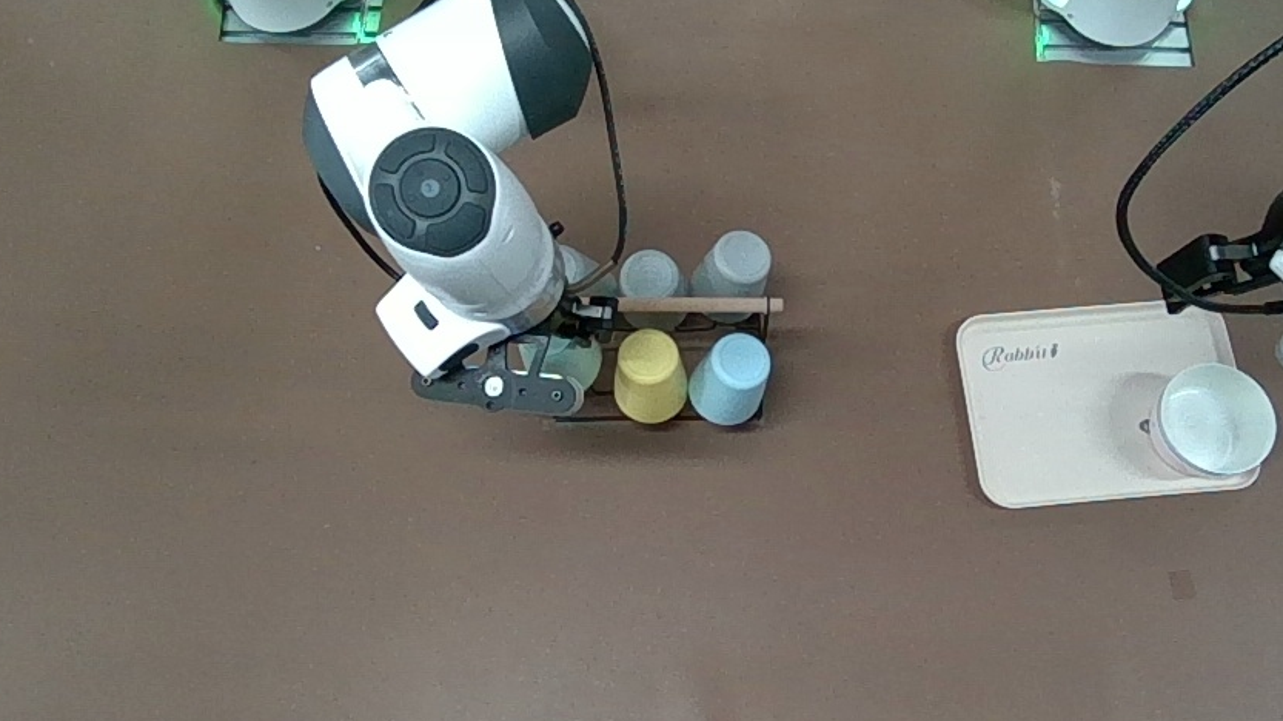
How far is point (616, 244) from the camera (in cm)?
117.4
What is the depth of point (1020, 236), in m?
1.180
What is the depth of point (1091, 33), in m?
1.258
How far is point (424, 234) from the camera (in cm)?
54.0
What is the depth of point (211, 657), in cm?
102.5
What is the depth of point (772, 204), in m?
1.193
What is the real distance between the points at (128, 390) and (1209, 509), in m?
1.189
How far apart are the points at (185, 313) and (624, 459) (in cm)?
53.6
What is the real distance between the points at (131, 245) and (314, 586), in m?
0.475
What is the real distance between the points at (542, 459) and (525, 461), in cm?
1.8
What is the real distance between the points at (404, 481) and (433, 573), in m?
0.107
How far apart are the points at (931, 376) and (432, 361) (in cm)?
62.5
